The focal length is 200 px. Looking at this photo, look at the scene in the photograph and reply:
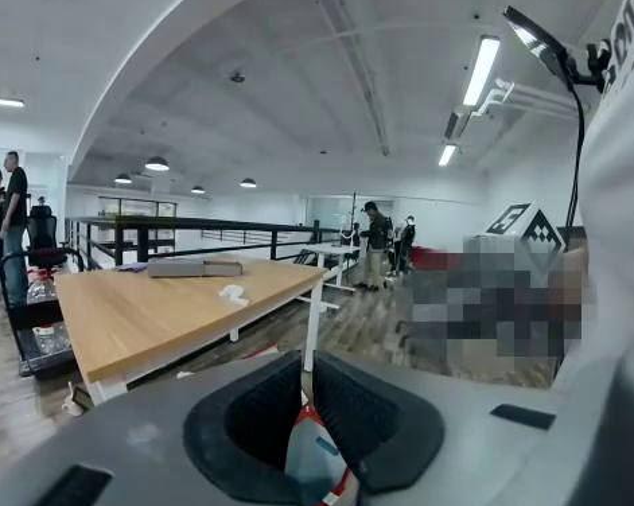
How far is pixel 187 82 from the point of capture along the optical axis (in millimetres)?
2656

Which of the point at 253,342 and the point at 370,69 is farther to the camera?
the point at 370,69

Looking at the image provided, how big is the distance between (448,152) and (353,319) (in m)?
3.91

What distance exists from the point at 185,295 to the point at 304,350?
128.1cm

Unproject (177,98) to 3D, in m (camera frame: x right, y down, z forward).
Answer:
(-2.846, -3.222, 3.042)

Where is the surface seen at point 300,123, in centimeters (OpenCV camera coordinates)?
(-35.6, -314.4, 440.5)

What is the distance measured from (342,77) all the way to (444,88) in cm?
170.6

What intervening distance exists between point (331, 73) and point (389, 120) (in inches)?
67.40

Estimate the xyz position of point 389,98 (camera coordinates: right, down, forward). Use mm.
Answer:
(1367, -2812, 3112)

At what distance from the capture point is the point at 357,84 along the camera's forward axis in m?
2.64

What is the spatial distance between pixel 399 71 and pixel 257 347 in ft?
13.28

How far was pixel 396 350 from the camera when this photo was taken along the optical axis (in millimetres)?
1719

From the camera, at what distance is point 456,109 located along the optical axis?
2.16m

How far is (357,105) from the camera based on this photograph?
3578mm

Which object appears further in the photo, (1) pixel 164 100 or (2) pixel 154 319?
(1) pixel 164 100

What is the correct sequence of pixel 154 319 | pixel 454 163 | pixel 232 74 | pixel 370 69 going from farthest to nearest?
pixel 454 163 → pixel 370 69 → pixel 232 74 → pixel 154 319

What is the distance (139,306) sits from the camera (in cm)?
45.3

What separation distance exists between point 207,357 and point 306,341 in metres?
0.86

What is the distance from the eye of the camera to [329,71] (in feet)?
8.82

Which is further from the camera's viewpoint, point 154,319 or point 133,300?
point 133,300

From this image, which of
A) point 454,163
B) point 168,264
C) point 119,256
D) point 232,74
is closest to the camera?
point 168,264

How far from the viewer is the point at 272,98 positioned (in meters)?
3.48

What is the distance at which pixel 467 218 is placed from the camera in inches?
191.56
